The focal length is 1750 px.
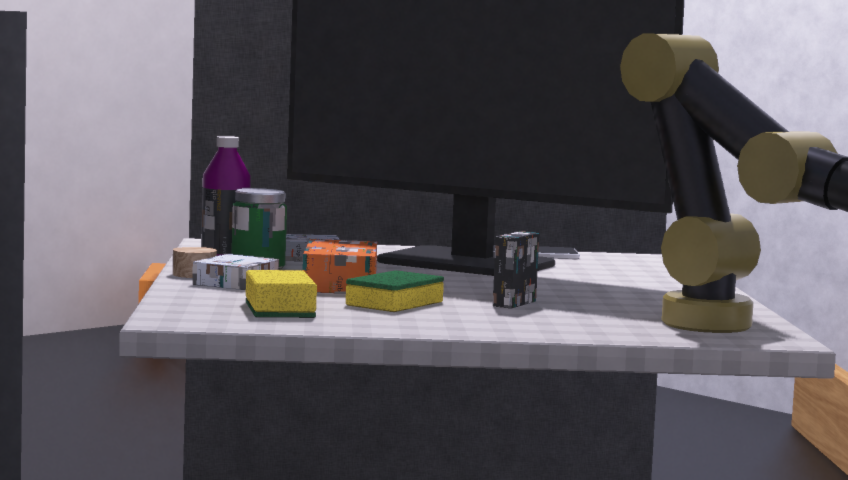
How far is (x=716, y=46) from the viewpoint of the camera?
16.709 feet

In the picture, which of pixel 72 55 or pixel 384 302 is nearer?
pixel 384 302

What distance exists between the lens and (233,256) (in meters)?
2.254

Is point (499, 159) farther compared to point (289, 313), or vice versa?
point (499, 159)

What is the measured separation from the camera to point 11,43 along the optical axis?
248.9cm

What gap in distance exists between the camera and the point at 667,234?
2026 millimetres

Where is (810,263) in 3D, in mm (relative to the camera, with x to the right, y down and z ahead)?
(1086, 66, 4917)

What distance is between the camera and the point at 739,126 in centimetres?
197.8

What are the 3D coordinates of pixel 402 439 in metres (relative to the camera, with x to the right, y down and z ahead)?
(-0.036, 0.337, 2.959)

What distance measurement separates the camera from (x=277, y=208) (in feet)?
7.639

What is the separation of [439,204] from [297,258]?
51.4cm

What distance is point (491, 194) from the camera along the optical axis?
246.1 centimetres

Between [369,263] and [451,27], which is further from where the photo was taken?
[451,27]

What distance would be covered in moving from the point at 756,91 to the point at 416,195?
233.6cm

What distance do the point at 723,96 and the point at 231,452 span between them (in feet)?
4.171

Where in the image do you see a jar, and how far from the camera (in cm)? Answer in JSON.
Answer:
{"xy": [259, 224], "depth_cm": 232.1}

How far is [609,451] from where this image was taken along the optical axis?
2.980m

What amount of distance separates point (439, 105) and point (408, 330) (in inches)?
24.59
